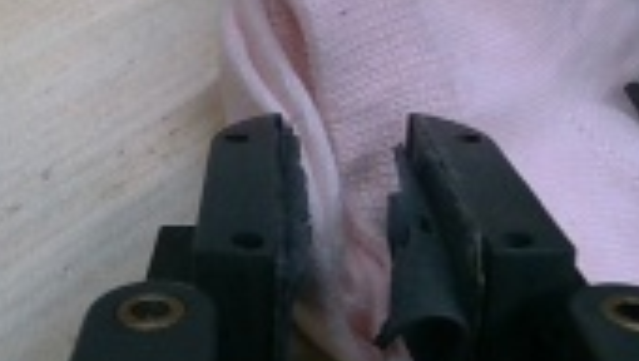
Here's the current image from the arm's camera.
Checking the spot at 505,246 against the sock at 456,13, the farther from the camera turns out to be the sock at 456,13.
As the crow flies, the spot at 475,189 to the sock at 456,13 is 0.037 m.
The vector from the spot at 505,246 to the spot at 415,77 has a length of 0.038 m.
The spot at 62,178 has a depth from the camera of 0.116 m.
